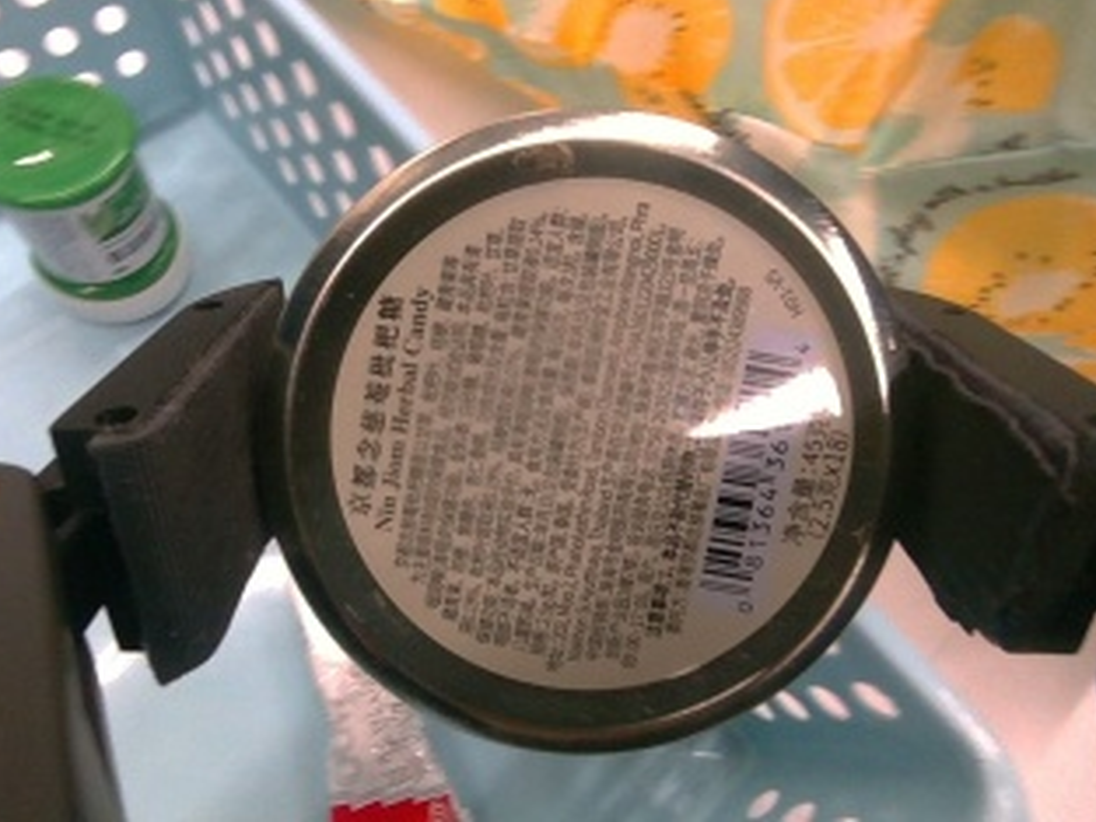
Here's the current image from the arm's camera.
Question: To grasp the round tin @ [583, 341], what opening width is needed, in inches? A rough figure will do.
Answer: About 2in.

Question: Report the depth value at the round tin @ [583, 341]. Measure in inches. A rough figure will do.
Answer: Looks like 3in.

